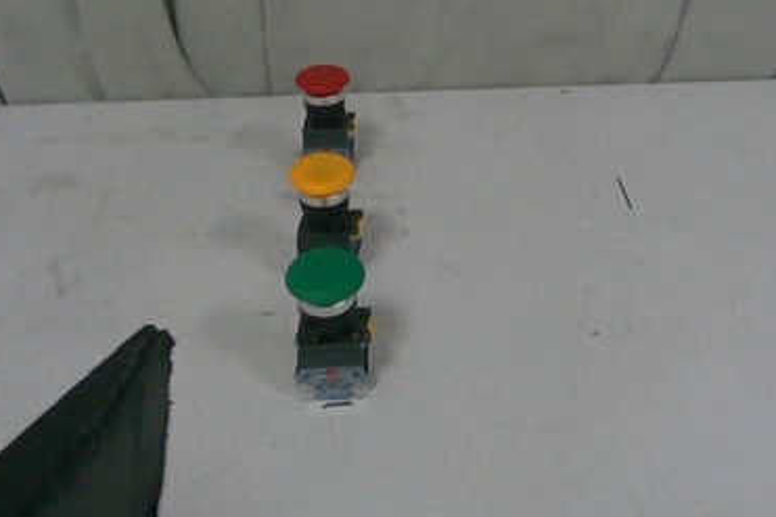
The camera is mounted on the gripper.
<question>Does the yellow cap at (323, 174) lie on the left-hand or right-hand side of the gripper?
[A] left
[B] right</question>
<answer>A</answer>
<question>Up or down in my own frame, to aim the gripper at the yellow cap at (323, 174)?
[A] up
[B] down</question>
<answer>B</answer>
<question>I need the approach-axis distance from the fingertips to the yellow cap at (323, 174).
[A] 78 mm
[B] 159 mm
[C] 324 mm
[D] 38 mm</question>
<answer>C</answer>
